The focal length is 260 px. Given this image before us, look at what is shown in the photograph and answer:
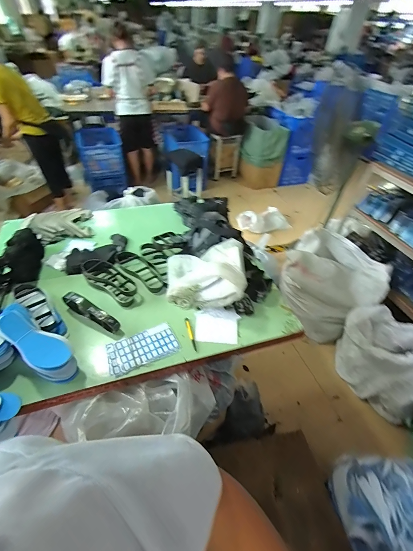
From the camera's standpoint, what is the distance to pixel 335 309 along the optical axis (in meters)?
1.620

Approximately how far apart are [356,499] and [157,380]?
3.172 feet

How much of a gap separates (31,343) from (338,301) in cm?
158.5

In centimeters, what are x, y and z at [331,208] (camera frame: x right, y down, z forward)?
(102.5, -55.4, 212.5)

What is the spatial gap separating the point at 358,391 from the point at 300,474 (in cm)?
59.9

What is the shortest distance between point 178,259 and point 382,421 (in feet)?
4.803

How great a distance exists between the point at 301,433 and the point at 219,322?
822mm

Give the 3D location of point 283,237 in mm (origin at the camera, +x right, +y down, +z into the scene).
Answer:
(795, -394, 2682)

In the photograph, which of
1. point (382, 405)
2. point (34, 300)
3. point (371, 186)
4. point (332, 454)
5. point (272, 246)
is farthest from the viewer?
point (272, 246)

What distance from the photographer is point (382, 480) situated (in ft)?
3.369

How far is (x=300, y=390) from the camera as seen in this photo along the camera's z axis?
61.58 inches

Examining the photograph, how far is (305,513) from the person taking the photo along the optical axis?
3.663 ft

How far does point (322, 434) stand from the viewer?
1403 mm

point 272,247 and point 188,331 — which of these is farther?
point 272,247

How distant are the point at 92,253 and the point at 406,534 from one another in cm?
153.5

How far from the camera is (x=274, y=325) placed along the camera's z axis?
97.9 centimetres

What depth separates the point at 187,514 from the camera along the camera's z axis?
20.1 centimetres

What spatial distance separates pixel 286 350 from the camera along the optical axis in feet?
5.715

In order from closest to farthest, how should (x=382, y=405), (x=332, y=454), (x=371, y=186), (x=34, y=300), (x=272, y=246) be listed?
(x=34, y=300) → (x=332, y=454) → (x=382, y=405) → (x=371, y=186) → (x=272, y=246)

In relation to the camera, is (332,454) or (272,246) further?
(272,246)

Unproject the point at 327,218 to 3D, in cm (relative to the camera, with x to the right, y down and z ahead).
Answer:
(102.5, -48.3, 218.7)

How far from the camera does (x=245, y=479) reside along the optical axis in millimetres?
1153
